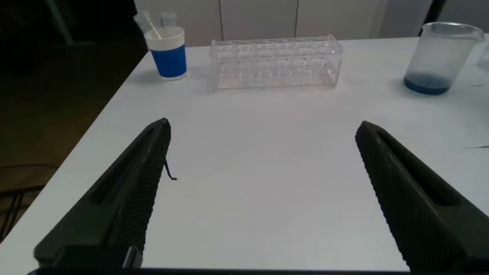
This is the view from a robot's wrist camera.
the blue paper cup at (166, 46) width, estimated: 62 mm
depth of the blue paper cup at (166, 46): 471 mm
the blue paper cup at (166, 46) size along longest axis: 104 mm
